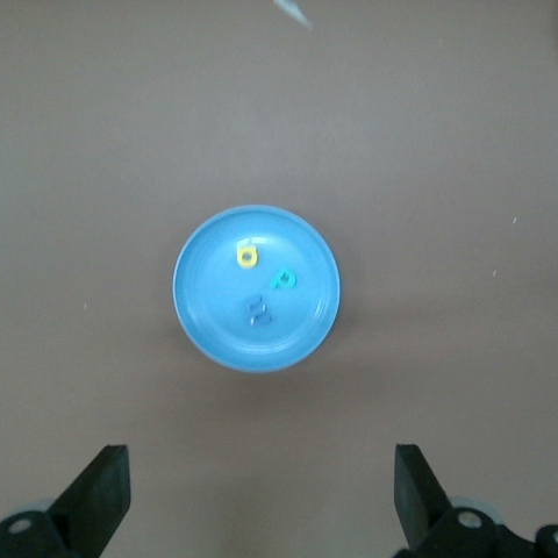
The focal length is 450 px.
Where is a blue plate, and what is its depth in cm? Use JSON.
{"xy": [256, 285], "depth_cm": 54.6}
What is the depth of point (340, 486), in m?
0.596
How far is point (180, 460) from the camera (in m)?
0.589
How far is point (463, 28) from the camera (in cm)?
51.0
